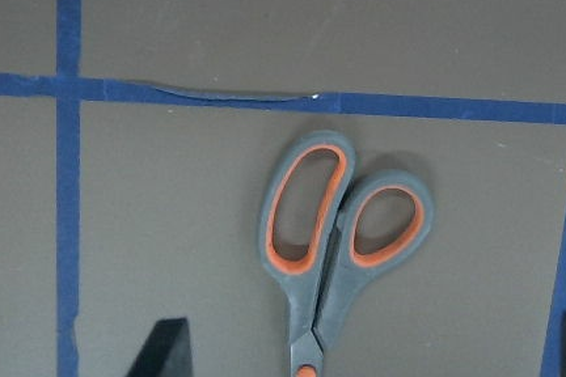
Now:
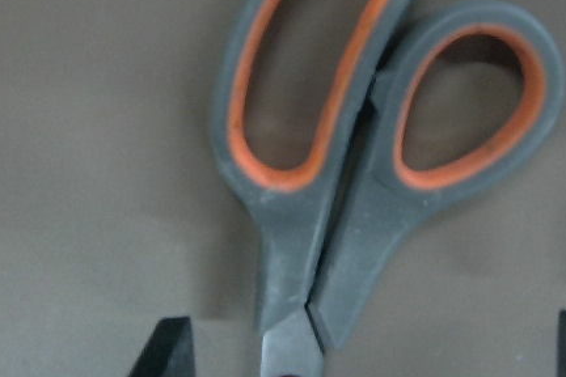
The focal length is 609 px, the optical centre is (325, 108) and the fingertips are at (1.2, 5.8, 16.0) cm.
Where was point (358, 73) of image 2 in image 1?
[328, 215]
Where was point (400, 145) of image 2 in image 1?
[352, 247]
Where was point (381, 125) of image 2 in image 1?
[342, 238]
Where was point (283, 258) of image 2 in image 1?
[297, 306]
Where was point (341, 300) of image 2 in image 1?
[329, 325]
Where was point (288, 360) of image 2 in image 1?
[305, 357]
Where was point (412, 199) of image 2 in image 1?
[361, 272]
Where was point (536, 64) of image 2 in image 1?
[417, 201]
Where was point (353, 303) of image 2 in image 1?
[335, 326]
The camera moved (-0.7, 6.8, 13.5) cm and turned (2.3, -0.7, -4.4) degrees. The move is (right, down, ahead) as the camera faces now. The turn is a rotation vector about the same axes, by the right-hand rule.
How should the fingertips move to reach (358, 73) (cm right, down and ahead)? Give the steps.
Same point in image 1: (328, 215)
Lens distortion: small
With the camera's turn undone = (328, 215) rotated by (-2.3, 0.7, 4.4) degrees = (326, 241)
Disparity in y = 241 - 73 = 168 px
Pixels from centre = 241 - 108 = 133 px
Depth = (focal length * move down - pixels from centre * move ahead) / disparity = (609 * 6.8 - 133 * 13.5) / 168 = (4141.2 - 1795.5) / 168 = 2345.7 / 168 = 14.0 cm
Right of the camera = (x - centre x) * depth / focal length = (358 - 325) * 14.0 / 609 = 0.8 cm
Down from the camera = (y - centre y) * depth / focal length = (73 - 108) * 14.0 / 609 = -0.8 cm
From the fingertips = (right, down, depth) - fingertips = (0.8, -0.8, 14.0) - (1.2, 5.8, 16.0) = (-0.4, -6.6, -2.0) cm
Would closing now pinch that exact spot? no
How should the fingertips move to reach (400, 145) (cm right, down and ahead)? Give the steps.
Same point in image 1: (352, 247)
Lens distortion: small
With the camera's turn undone = (352, 247) rotated by (-2.3, 0.7, 4.4) degrees = (348, 275)
Disparity in y = 275 - 145 = 130 px
Pixels from centre = 275 - 108 = 167 px
Depth = (focal length * move down - pixels from centre * move ahead) / disparity = (609 * 6.8 - 167 * 13.5) / 130 = (4141.2 - 2254.5) / 130 = 1886.7 / 130 = 14.5 cm
Right of the camera = (x - centre x) * depth / focal length = (400 - 325) * 14.5 / 609 = 1.8 cm
Down from the camera = (y - centre y) * depth / focal length = (145 - 108) * 14.5 / 609 = 0.9 cm
From the fingertips = (right, down, depth) - fingertips = (1.8, 0.9, 14.5) - (1.2, 5.8, 16.0) = (0.6, -4.9, -1.5) cm
Would closing now pinch that exact spot? no
